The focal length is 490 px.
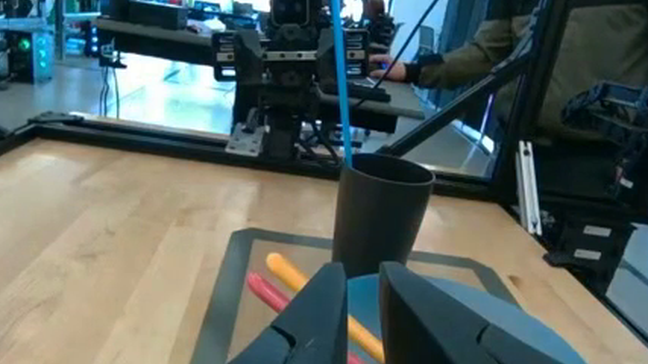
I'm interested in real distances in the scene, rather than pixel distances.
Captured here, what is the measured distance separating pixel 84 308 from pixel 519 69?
655 mm

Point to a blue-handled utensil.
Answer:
(340, 84)

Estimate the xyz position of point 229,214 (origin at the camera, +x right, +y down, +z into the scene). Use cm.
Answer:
(-11.3, 3.9, 58.5)

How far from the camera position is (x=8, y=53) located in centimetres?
455.4

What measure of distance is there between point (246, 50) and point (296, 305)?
20.60 inches

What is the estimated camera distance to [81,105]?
4.23 m

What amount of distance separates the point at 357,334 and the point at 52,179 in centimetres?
46.7

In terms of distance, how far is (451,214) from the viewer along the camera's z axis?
0.71 meters

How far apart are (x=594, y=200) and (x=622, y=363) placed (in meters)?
0.46

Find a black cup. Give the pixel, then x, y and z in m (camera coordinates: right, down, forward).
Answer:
(381,220), at (0.045, 0.030, 0.386)

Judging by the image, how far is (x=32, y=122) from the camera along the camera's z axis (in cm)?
73.0

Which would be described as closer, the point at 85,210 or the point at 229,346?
the point at 229,346

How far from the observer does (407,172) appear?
0.43 metres

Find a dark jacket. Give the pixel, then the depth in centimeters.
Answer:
(613, 6), 89.2 centimeters

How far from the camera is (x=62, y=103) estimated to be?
4.15m

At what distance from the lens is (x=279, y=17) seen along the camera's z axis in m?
0.58

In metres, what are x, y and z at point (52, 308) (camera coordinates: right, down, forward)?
(-0.209, 0.098, 0.369)

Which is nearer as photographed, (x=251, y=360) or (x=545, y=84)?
(x=251, y=360)

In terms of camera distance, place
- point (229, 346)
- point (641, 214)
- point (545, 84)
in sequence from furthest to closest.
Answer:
point (641, 214)
point (545, 84)
point (229, 346)

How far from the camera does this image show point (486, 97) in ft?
2.46
